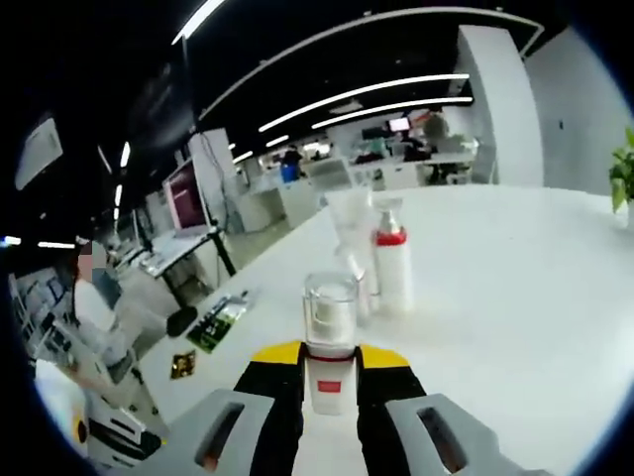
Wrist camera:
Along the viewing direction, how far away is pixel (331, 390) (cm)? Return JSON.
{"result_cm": 11.4}
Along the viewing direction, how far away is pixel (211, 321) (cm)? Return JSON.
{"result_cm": 37.3}
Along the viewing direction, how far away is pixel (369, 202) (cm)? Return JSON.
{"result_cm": 24.3}
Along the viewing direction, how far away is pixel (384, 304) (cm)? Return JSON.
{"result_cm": 29.0}
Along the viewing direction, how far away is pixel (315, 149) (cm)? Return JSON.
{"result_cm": 420.7}
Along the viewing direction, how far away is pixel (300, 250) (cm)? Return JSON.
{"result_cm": 59.8}
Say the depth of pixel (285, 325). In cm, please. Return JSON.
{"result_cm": 32.9}
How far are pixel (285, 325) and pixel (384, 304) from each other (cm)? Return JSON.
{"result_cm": 16.5}
